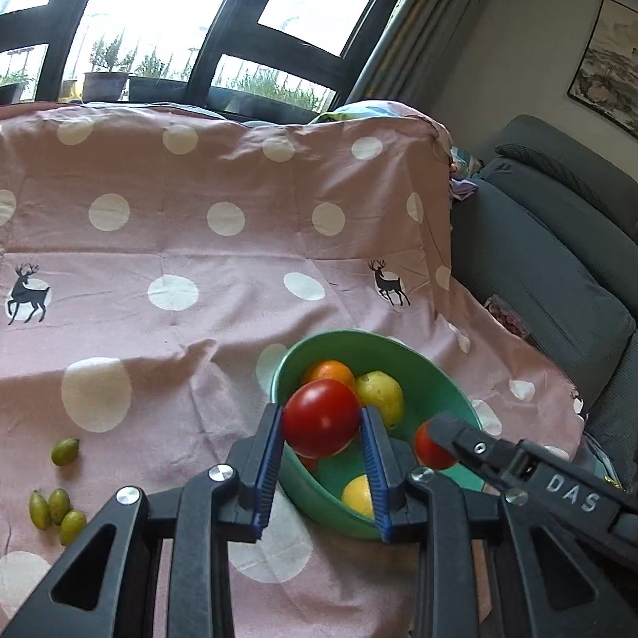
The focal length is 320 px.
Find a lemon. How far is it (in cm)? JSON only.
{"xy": [377, 390], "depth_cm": 30.3}
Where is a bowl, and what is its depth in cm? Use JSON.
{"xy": [429, 390], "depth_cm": 32.1}
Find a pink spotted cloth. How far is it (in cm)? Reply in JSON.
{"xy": [190, 244], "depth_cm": 43.1}
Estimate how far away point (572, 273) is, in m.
0.608
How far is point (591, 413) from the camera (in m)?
0.546
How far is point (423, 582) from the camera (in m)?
0.047
